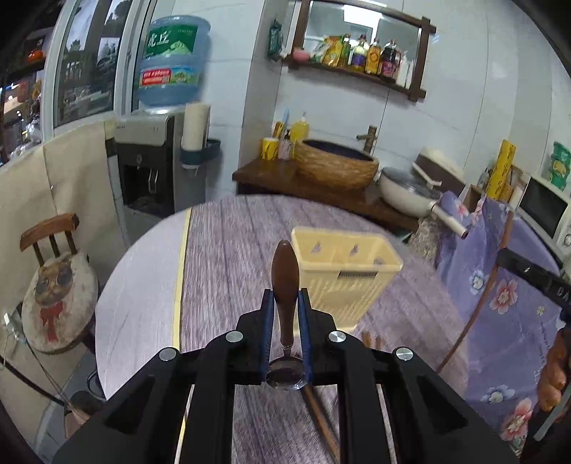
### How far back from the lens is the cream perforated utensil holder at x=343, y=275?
Approximately 0.244 m

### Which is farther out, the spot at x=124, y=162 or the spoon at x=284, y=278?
The spot at x=124, y=162

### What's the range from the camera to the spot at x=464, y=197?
Approximately 1.028 m

